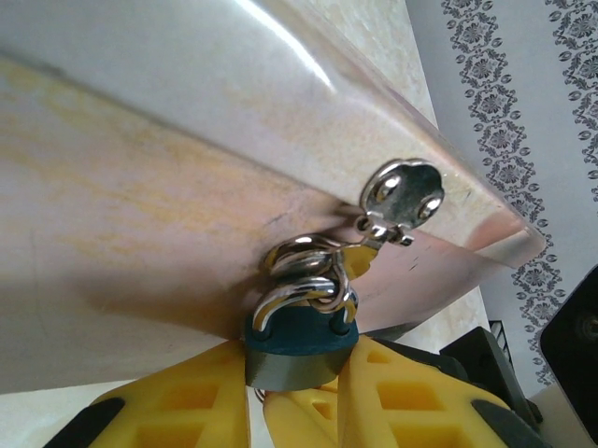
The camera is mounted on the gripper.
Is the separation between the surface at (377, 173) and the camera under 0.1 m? yes
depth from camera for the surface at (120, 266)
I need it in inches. approx. 2.5 in
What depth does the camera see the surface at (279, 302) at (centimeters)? approx. 7.5 cm
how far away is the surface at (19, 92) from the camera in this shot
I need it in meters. approx. 0.039 m
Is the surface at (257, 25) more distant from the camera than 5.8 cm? no
